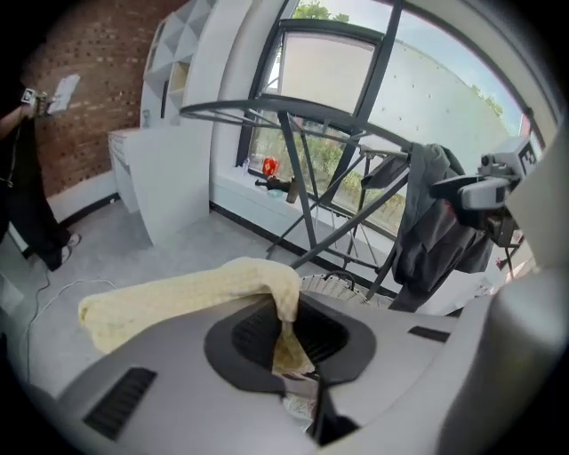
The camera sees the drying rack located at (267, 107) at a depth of 21.9 cm.
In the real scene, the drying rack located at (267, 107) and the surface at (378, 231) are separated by 120.6 cm, point to point.
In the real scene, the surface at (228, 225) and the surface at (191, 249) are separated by 39.9 cm, point to point.
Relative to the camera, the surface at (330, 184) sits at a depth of 102.7 cm.
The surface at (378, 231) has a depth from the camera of 103.3 cm.
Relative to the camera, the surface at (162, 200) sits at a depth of 70.2 cm.
